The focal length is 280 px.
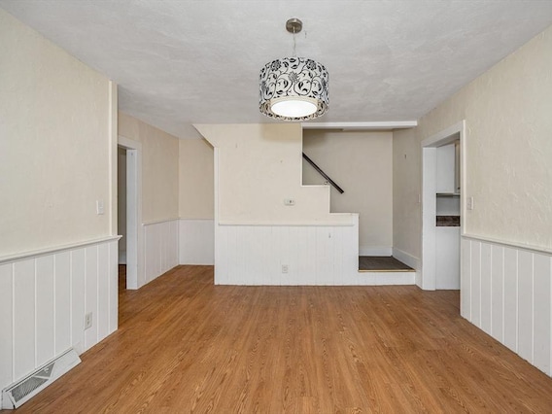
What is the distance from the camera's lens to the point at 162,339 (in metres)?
2.49

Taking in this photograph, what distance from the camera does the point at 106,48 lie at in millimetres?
2122

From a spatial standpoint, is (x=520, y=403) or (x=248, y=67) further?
(x=248, y=67)

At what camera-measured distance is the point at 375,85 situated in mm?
2646

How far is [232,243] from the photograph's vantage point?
13.5 ft

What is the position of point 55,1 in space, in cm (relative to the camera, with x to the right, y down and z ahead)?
(-125, -117, 164)

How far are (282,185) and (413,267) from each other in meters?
2.33

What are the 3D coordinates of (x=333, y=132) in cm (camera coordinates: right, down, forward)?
(108, -138, 506)

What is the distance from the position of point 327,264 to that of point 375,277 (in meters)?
0.73

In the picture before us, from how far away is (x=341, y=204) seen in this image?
202 inches

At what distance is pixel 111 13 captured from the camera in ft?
5.63

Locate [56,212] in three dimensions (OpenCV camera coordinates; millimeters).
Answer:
(-1609, 39, 2123)

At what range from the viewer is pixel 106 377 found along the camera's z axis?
1.98 m

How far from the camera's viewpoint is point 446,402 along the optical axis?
1601 mm

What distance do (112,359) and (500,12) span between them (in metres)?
3.58

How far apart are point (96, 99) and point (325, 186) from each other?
2.81 metres

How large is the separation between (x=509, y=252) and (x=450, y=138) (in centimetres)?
154

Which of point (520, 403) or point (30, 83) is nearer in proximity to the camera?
point (520, 403)

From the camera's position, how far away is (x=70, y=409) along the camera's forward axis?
65.8 inches

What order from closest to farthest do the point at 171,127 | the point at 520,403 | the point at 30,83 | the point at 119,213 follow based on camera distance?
the point at 520,403 → the point at 30,83 → the point at 171,127 → the point at 119,213

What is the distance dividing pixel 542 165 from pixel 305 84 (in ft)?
5.92

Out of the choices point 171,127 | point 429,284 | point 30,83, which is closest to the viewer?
point 30,83
